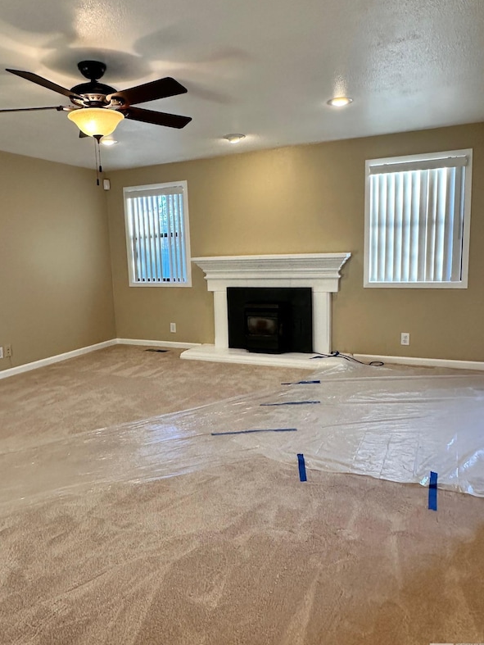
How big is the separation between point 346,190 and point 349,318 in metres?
1.36

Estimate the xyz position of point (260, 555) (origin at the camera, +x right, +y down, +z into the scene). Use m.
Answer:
(0.08, 0.96, 1.81)

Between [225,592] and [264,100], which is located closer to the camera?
[225,592]

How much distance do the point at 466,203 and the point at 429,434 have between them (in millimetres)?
2454

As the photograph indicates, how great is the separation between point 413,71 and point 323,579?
9.42ft

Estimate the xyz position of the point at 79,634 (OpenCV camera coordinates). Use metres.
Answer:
(-0.54, 1.04, 1.46)

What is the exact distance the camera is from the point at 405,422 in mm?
3022

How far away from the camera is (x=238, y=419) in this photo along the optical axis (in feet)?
10.5

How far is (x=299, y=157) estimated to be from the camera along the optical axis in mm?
4697

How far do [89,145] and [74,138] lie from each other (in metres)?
0.30

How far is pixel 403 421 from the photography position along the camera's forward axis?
3039 millimetres

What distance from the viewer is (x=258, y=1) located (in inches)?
75.2

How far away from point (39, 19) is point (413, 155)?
349 centimetres

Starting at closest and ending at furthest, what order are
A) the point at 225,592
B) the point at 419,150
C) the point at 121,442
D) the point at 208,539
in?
the point at 225,592, the point at 208,539, the point at 121,442, the point at 419,150

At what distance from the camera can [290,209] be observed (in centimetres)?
483

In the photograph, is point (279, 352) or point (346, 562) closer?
point (346, 562)

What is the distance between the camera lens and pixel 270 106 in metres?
3.31

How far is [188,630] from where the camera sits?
4.81 feet

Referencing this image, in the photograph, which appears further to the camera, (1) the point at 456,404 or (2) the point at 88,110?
(1) the point at 456,404

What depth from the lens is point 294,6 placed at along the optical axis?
6.44 feet

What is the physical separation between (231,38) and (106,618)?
104 inches

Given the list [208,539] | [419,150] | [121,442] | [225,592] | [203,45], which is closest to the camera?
[225,592]

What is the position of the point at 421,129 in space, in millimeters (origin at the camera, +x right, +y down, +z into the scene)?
(1726, -1862, 4167)
